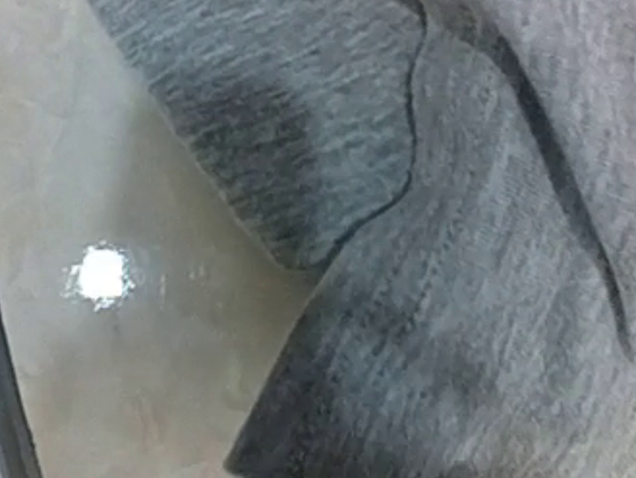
is the spot at pixel [499, 84] further away than 51mm from cam
(A) No
(B) Yes
B
How far back from the lens is the spot at pixel [329, 84]?
(A) 128mm
(B) 470mm
(C) 902mm
(D) 245mm
A
I need to know: is the spot at pixel [87, 66] over 110mm from the camera?
(A) Yes
(B) No
A
how far is it the spot at pixel [87, 66] to the spot at pixel [548, 264]
(A) 57mm
(B) 190mm
(C) 104mm
C
Could you estimate how far the spot at pixel [352, 190] is from the camera?
(A) 78mm
(B) 128mm
(C) 343mm
(D) 210mm
B
